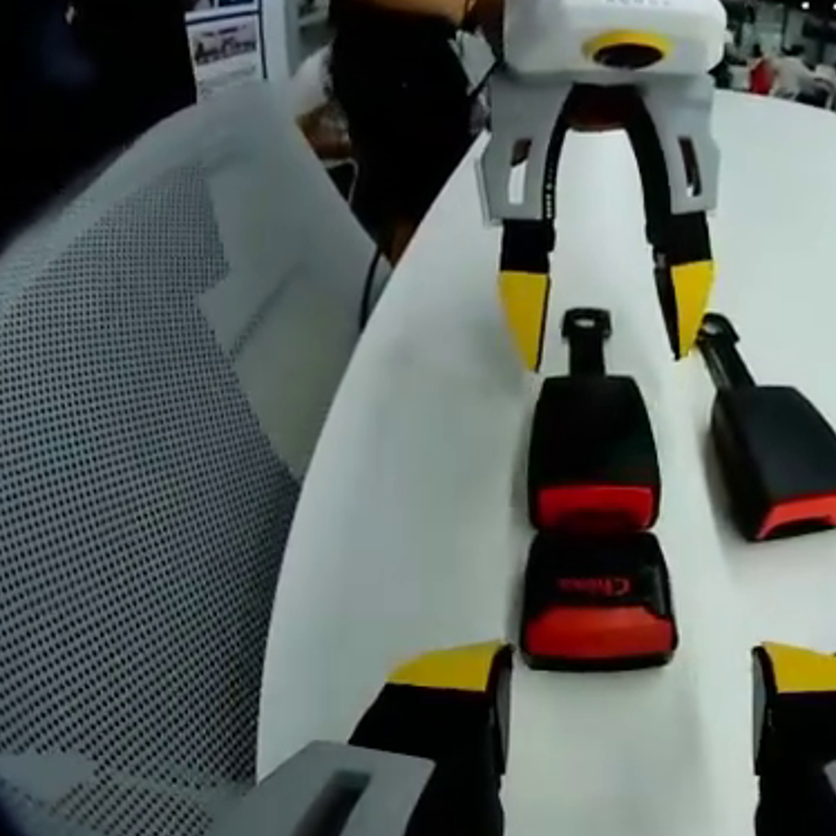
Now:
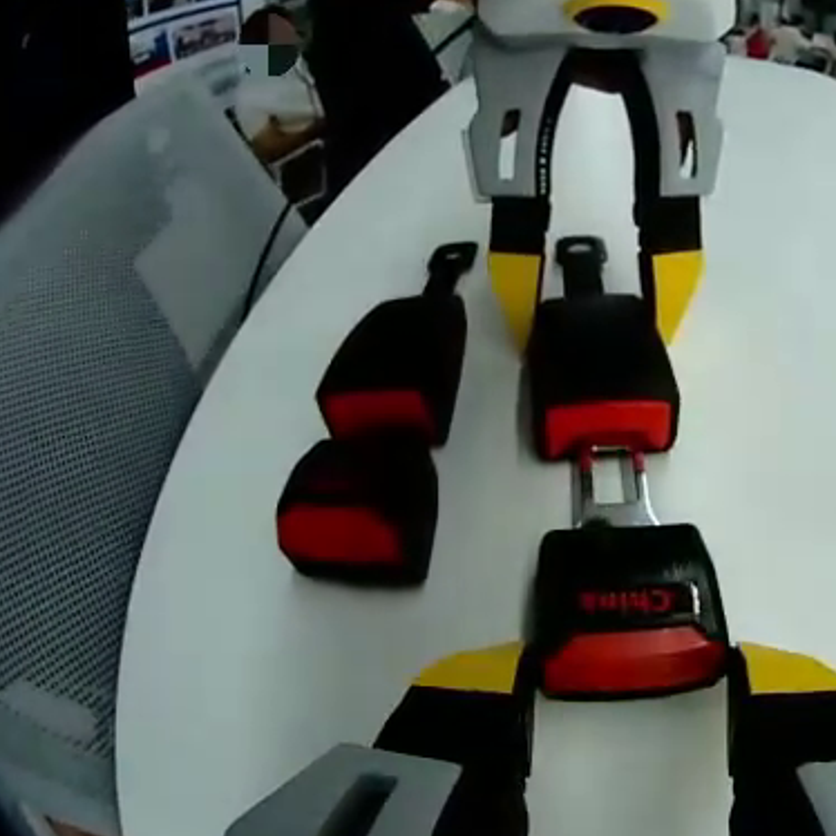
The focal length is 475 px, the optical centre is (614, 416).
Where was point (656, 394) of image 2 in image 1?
moved
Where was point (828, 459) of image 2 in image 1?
out of view
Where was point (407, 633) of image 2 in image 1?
[647, 706]
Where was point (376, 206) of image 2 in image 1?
[469, 251]
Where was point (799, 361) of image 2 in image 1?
out of view
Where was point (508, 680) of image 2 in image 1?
on the gripper
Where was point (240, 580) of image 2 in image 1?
hidden
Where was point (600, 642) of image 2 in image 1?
moved
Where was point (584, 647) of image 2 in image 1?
moved
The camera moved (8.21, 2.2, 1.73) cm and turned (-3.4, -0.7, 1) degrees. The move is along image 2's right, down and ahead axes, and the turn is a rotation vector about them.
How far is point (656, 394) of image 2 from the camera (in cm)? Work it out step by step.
Same point in image 1: it moved, so can't triangulate
Estimated depth ≈ 16.2 cm
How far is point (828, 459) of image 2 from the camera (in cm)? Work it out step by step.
Same point in image 1: out of view, so can't triangulate
Estimated depth ≈ 18.2 cm
